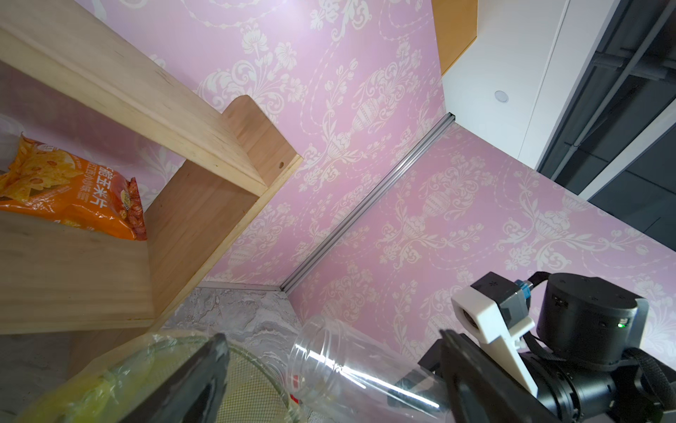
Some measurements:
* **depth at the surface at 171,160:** 46.6 centimetres
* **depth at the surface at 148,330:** 30.1 centimetres
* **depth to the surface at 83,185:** 29.9 centimetres
